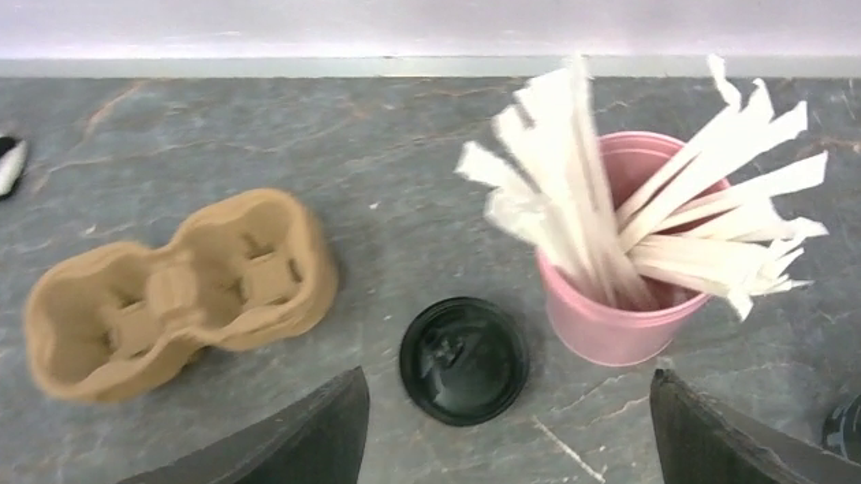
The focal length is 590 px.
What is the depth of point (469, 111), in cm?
50.6
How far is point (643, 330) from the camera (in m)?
0.328
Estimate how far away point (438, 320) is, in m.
0.434
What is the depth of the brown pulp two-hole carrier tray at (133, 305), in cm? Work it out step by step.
Physical size ≈ 22.1 cm
Edge pixels: (27, 355), (324, 243)
Size in the image = √((324 - 27)² + (355 - 243)²) = 317 px
Depth = focal length · physical size / size in the image = 590 · 22.1 / 317 = 41.1 cm
